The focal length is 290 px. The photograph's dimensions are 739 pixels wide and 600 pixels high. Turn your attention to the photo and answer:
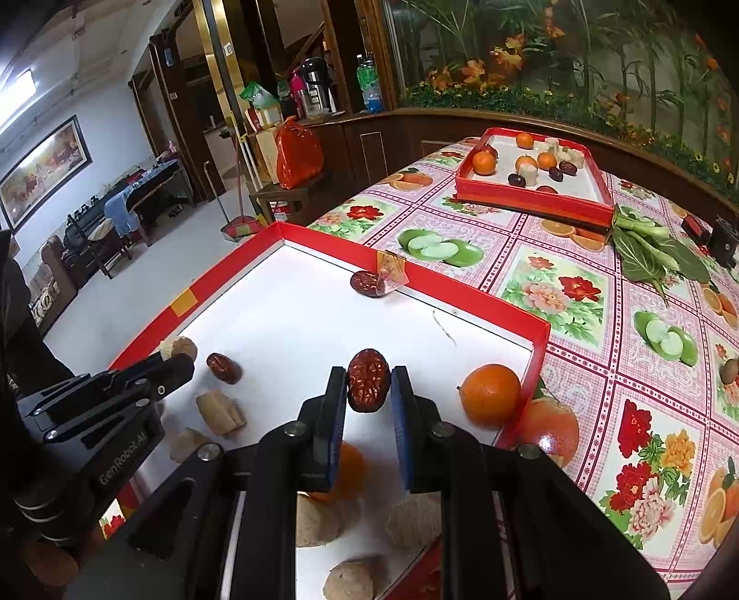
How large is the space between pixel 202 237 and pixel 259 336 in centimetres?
258.4

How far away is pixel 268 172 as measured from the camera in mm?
1358

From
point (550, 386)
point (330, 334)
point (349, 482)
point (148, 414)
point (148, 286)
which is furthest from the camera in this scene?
point (148, 286)

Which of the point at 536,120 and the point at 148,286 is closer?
the point at 536,120

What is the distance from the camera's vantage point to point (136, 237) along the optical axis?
2707mm

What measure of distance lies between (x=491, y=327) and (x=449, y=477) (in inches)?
5.50

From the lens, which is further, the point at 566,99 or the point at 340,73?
the point at 340,73

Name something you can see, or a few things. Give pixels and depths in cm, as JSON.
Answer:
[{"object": "wrinkled red date", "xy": [368, 380], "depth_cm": 11.2}, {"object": "bench", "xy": [578, 296], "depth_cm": 19.0}, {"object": "orange", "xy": [491, 393], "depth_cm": 12.4}]

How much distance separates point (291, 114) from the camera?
134.5cm

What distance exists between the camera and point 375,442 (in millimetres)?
143

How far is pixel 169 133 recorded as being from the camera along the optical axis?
292.6cm

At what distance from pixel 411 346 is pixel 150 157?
5.143 metres

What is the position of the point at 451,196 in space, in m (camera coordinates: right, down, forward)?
(0.109, -0.137, 0.332)

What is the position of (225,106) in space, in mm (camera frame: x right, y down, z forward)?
(-1040, -1464, 1530)

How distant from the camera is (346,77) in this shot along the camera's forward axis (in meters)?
1.070

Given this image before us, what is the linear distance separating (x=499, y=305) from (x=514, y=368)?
41 millimetres

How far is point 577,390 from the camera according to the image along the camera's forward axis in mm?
140

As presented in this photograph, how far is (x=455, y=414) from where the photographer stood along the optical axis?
5.78 inches
